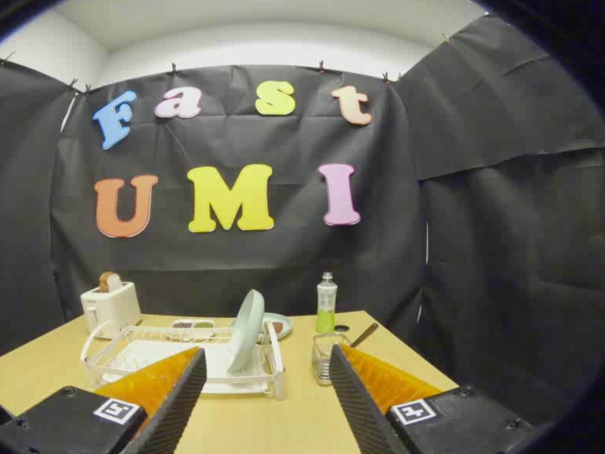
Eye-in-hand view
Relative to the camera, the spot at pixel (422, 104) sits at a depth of 0.952 metres.
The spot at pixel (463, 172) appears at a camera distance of 0.804 metres.
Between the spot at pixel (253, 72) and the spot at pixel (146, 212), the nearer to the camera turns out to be the spot at pixel (146, 212).
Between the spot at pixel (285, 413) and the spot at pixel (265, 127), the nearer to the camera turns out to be the spot at pixel (285, 413).
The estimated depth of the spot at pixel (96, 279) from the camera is 0.784 metres.
